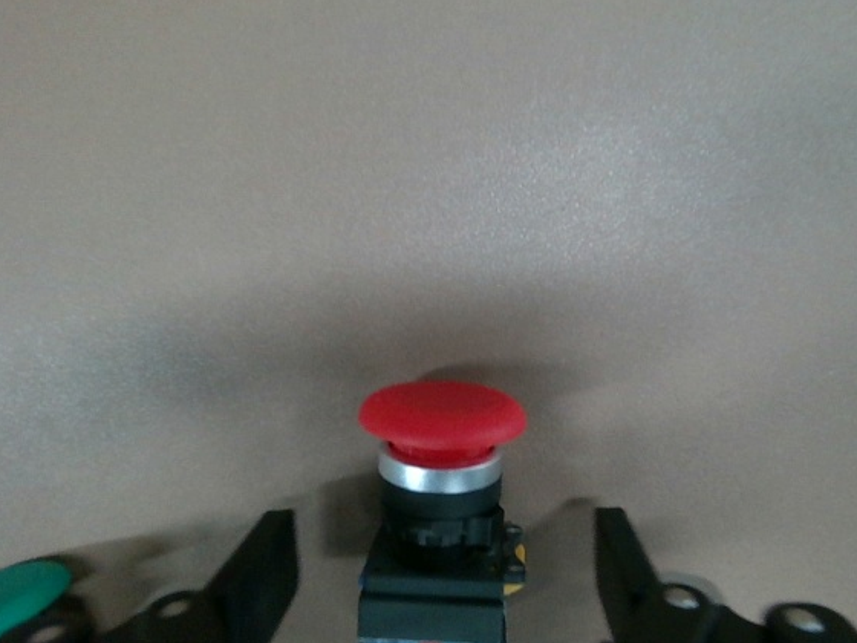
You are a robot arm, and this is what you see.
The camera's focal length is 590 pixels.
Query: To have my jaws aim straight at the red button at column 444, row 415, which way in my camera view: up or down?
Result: up
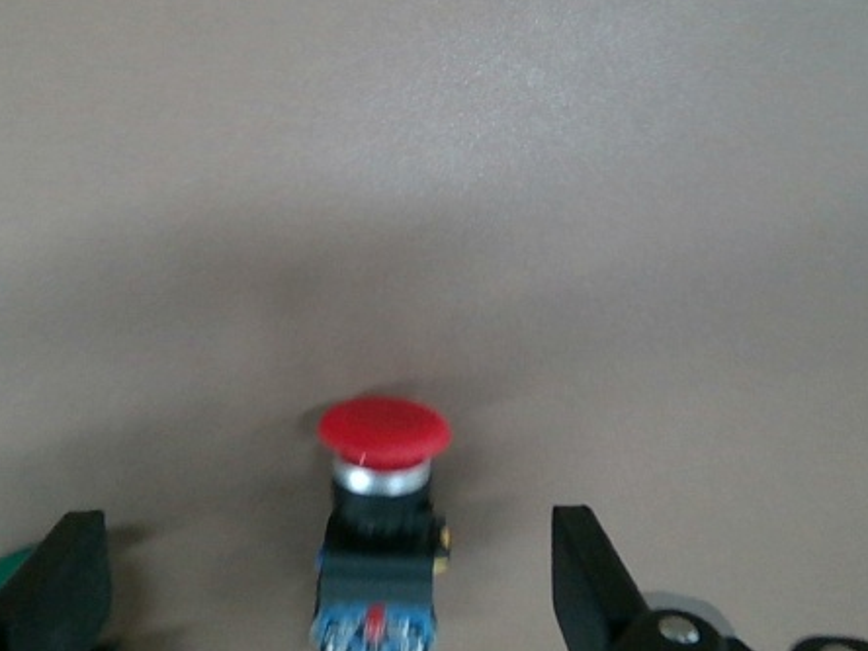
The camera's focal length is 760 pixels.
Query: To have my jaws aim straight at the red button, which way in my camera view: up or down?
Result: down
